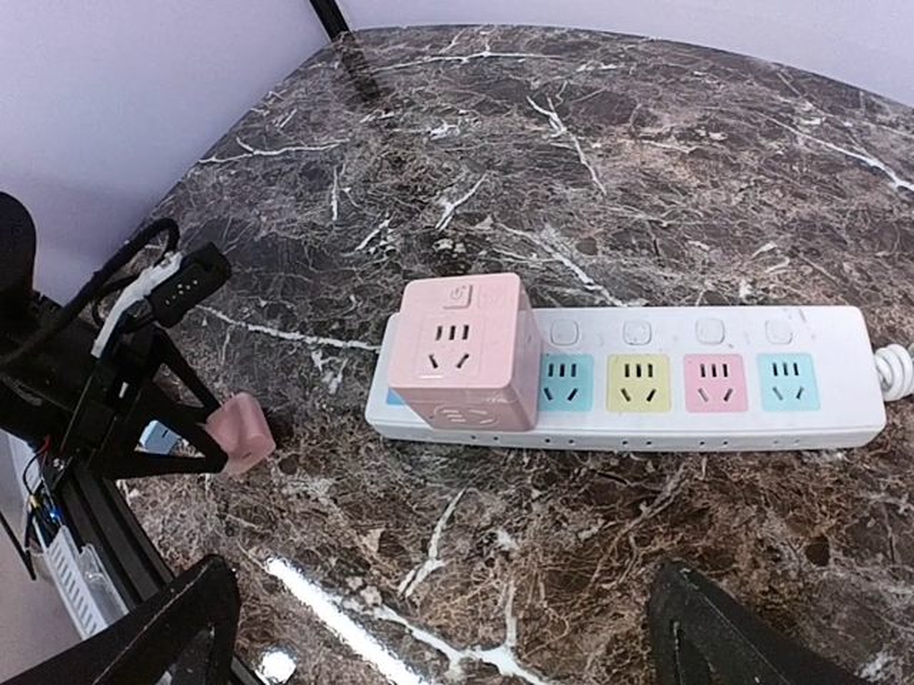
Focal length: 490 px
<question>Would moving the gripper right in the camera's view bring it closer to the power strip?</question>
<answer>yes</answer>
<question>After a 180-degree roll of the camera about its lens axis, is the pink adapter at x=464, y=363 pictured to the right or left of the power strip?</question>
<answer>right</answer>
